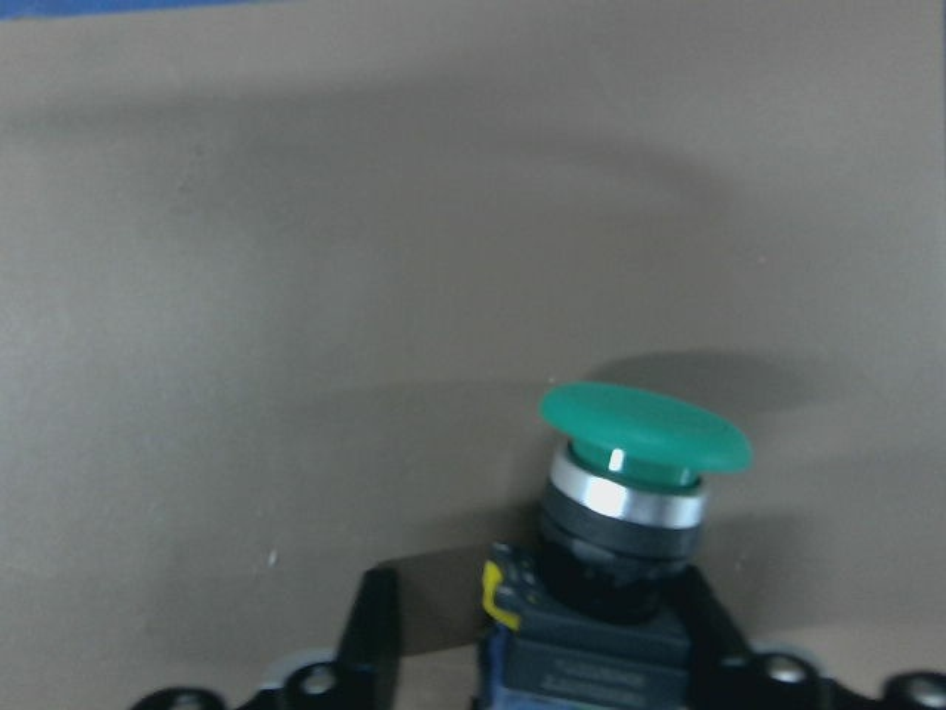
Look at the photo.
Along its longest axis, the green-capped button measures 38 mm.
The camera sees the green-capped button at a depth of 120 mm.
